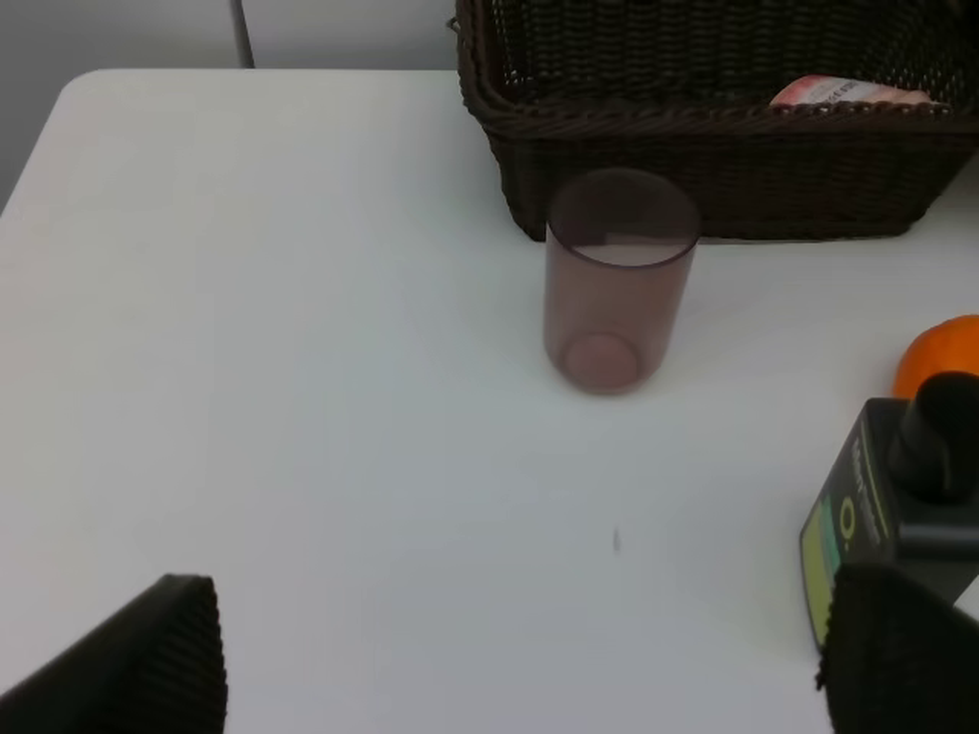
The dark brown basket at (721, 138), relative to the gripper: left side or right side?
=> Right
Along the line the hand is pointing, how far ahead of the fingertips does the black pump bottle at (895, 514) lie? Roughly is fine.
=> 16 centimetres
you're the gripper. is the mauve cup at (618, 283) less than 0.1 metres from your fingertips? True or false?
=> False
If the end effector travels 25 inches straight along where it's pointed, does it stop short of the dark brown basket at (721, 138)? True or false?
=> False
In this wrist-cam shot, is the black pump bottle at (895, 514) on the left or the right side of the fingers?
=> Right
